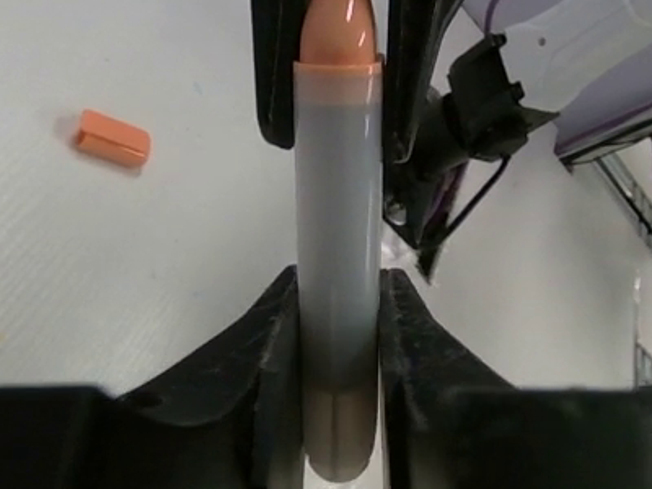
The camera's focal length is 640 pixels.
the surface at 517,110–the surface at 605,193 distance (metres) = 0.549
the surface at 330,246 camera depth (metres) = 0.106
depth reading for the surface at 370,165 (metres) = 0.104
the surface at 284,106 camera depth (metres) = 0.106
sensor-to-surface at 646,57 distance (metres) = 0.751
the surface at 256,242 depth value (metres) = 0.439
